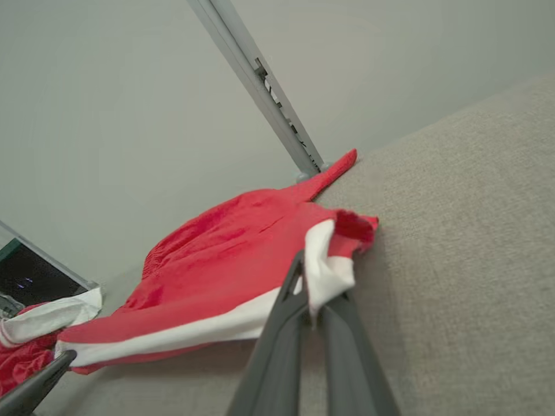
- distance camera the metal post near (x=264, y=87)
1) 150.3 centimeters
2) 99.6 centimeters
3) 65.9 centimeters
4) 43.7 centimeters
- 3) 65.9 centimeters
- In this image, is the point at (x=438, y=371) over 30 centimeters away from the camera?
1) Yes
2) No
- 2) No
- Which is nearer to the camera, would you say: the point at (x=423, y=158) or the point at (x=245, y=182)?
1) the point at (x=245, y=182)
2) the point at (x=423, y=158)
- 2) the point at (x=423, y=158)
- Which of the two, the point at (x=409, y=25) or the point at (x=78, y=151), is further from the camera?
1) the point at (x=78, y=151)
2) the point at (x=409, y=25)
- 1) the point at (x=78, y=151)
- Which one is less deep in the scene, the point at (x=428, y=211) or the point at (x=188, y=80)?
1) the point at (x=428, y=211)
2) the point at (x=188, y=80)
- 1) the point at (x=428, y=211)
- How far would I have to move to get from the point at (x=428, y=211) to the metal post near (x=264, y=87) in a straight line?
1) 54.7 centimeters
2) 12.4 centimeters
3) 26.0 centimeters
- 1) 54.7 centimeters
